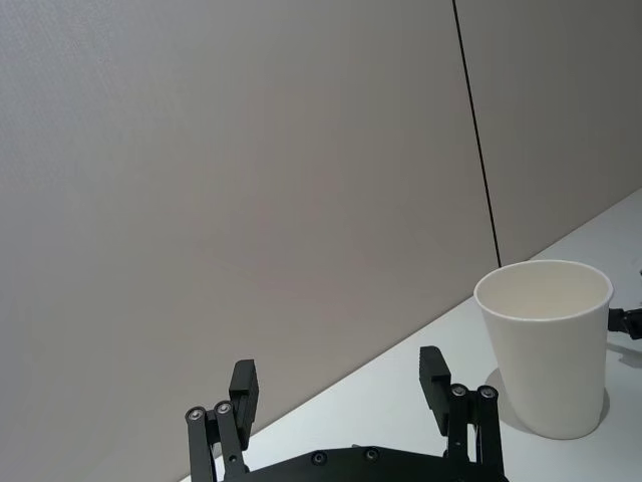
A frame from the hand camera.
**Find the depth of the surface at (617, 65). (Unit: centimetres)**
58.2 cm.

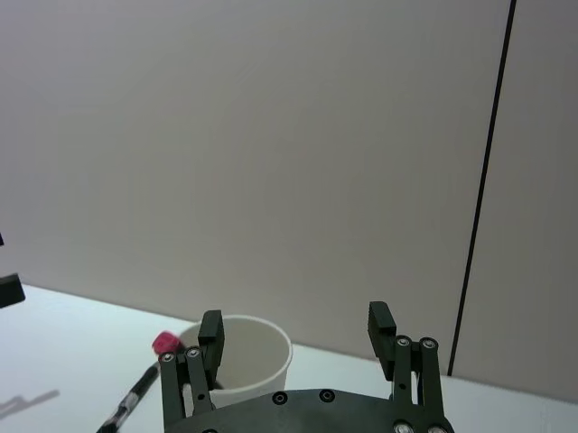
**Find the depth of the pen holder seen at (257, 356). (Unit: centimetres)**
28.4 cm.

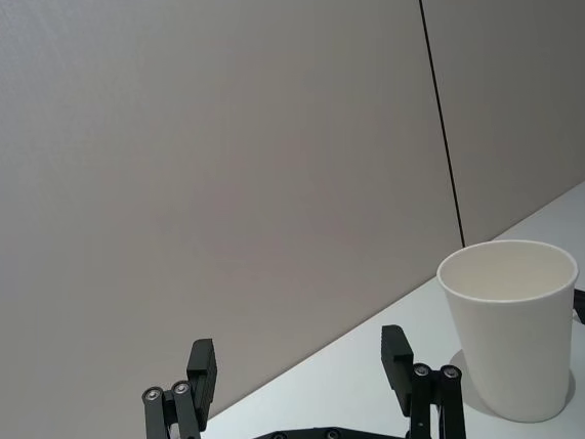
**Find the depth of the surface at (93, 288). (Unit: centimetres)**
31.3 cm.

